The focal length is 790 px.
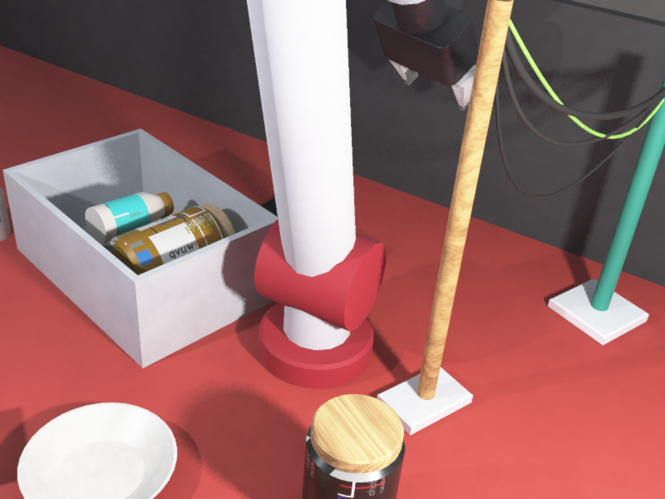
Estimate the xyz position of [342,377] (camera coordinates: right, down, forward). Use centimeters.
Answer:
(1.1, 14.2, 87.1)

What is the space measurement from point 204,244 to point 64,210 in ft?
0.86

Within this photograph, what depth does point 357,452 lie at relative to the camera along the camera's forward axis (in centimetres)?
64.0

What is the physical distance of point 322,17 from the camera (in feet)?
1.96

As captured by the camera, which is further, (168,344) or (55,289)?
(55,289)

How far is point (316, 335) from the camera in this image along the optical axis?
862mm

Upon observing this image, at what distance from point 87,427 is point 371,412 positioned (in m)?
0.30

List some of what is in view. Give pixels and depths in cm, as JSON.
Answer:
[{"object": "bottle", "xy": [126, 214], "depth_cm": 94.5}, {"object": "plate", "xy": [99, 455], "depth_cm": 77.2}, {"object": "jar", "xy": [353, 450], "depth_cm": 64.2}]

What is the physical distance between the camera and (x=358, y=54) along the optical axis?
118.0 cm

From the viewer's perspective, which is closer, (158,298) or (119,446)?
(119,446)

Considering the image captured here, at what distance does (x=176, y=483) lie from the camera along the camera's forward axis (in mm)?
755

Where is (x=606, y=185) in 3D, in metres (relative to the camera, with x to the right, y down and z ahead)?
(0.370, -0.087, 1.063)

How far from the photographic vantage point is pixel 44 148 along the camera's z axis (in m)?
1.28

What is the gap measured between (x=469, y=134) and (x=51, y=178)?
0.60 m

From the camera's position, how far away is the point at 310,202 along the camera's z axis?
733mm

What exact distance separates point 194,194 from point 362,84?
1.083ft

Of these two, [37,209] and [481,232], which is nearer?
[37,209]

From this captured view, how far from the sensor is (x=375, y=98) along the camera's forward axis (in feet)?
3.94
